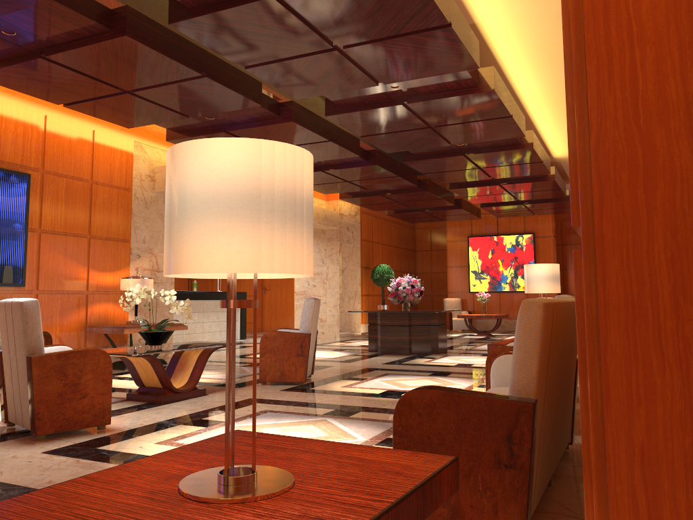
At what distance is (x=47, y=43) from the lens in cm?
570

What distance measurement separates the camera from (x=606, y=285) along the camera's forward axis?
1.17 metres

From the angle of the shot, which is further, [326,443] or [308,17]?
[308,17]

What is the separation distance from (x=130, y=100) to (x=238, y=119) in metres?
1.52

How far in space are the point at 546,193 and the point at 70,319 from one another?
998 centimetres

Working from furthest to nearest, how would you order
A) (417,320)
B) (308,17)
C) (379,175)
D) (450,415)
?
(379,175) > (417,320) > (308,17) > (450,415)

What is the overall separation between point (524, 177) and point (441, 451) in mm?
10478

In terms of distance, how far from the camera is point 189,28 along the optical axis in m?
5.19

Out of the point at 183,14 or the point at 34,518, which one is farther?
the point at 183,14

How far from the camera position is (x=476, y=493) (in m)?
2.24

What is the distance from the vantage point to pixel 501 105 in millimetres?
7326

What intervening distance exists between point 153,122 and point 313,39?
337cm

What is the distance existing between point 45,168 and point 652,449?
8.39 meters

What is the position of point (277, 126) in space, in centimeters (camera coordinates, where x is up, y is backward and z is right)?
(148, -812, -94)

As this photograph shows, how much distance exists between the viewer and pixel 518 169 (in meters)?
10.9

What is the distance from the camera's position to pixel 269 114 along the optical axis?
7924 millimetres

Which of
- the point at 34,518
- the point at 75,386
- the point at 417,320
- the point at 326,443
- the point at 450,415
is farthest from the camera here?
the point at 417,320

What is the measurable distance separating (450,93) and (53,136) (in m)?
5.34

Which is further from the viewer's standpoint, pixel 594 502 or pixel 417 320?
pixel 417 320

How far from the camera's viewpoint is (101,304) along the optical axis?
8.74m

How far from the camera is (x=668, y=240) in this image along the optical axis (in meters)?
1.13

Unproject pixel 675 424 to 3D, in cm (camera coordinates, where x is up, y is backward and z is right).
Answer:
(-35, -110, 60)

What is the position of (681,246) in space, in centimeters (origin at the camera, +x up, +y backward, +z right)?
(-2, -112, 63)
